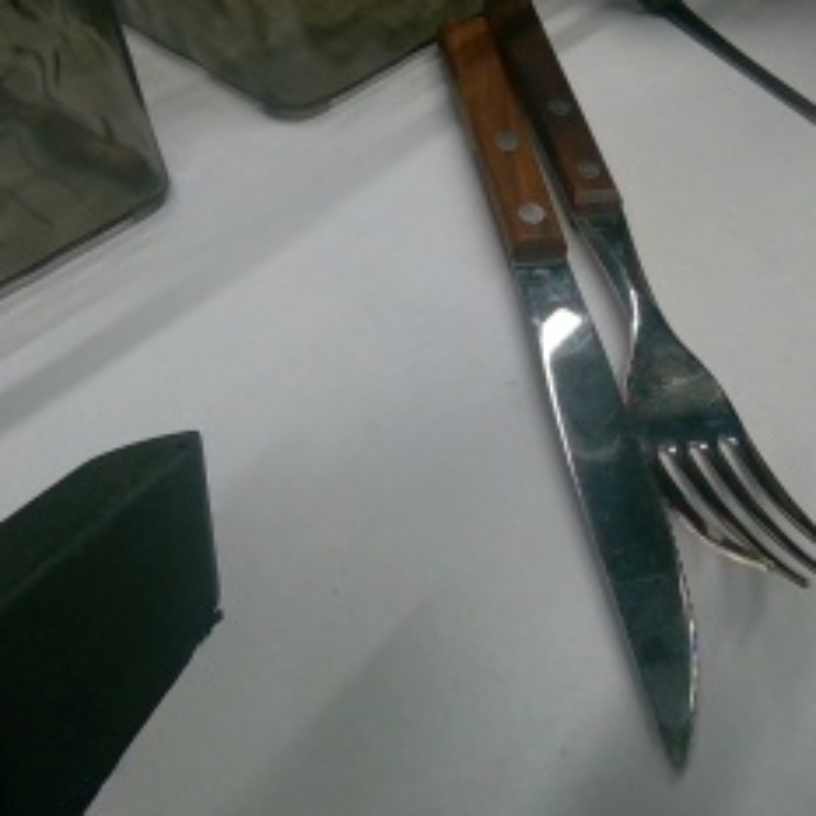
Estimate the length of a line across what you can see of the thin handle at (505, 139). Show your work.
True span ≈ 1.5 cm
Opposite edges: (472, 151), (529, 132)
Span in the image = √((529 − 472)² + (151 − 132)²) = 60 px
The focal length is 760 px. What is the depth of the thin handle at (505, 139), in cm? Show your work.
Distance = focal length × true span ÷ span in the image = 760 × 1.5 ÷ 60 = 19.0 cm
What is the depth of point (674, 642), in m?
0.127
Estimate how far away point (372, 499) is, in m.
0.143
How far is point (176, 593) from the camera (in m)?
0.078
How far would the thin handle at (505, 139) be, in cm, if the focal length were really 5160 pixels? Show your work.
Distance = focal length × true span ÷ span in the image = 5160 × 1.5 ÷ 60 = 129.0 cm
